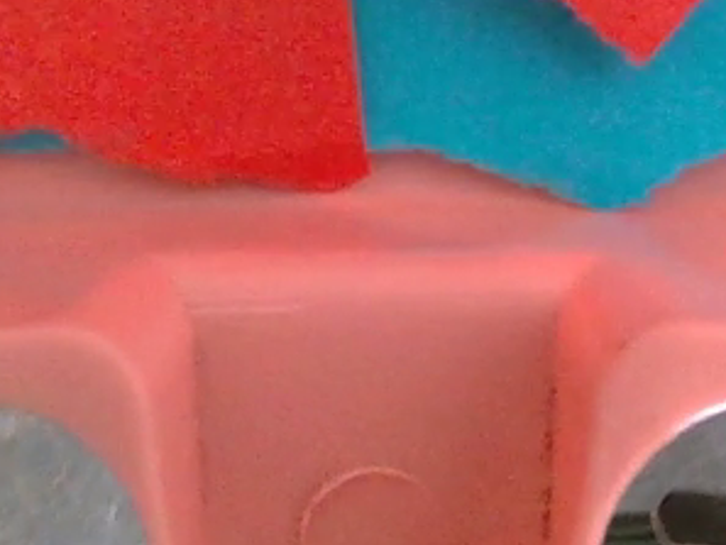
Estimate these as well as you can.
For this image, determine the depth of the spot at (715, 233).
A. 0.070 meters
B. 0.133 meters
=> A. 0.070 meters
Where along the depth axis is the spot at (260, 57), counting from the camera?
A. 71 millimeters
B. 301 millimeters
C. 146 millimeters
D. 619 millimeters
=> A. 71 millimeters
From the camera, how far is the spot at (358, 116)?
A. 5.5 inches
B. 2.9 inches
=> B. 2.9 inches
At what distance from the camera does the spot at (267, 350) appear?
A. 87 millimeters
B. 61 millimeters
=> B. 61 millimeters
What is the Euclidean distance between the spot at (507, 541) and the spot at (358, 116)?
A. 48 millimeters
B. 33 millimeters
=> B. 33 millimeters
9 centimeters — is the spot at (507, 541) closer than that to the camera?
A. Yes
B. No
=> A. Yes
